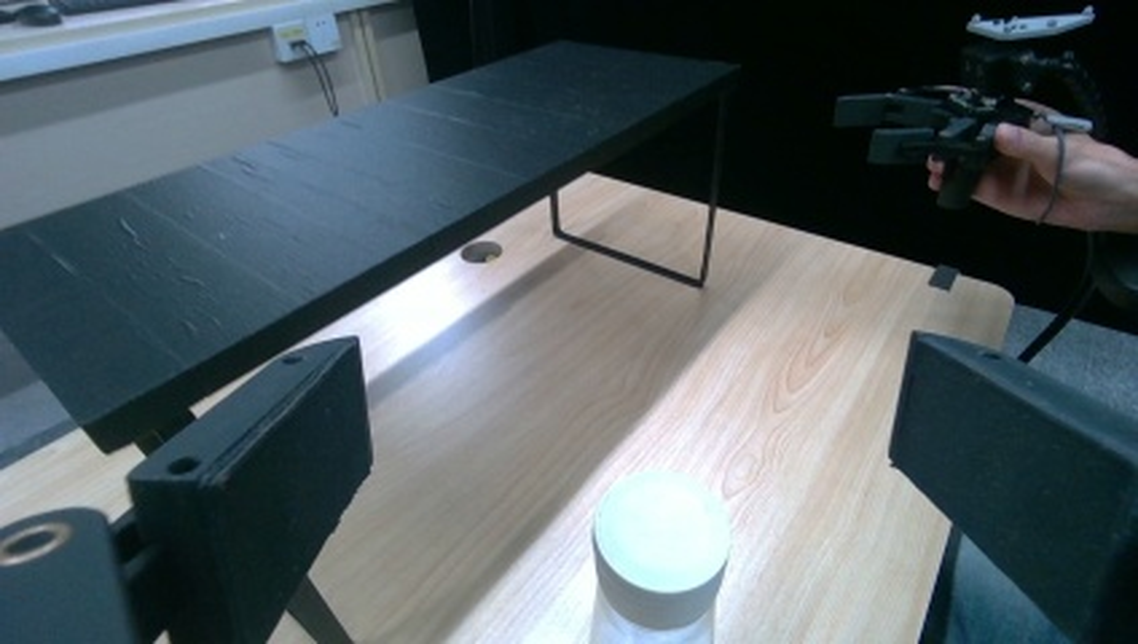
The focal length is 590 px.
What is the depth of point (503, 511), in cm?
38.6
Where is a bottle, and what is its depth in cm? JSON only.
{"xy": [661, 524], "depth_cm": 23.3}
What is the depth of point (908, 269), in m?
0.594
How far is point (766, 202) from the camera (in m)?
1.424
